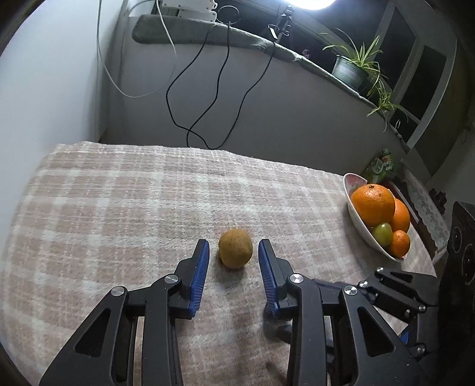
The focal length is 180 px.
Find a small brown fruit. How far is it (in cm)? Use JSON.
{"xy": [234, 244], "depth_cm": 13.1}
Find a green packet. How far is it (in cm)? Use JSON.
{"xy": [380, 168], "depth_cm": 74.1}
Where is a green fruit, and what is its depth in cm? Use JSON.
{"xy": [381, 232], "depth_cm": 17.5}
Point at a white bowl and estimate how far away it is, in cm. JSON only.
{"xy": [352, 181], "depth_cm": 27.2}
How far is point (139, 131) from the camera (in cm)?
43.5
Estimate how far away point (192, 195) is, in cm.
17.4
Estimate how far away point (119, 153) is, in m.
0.175
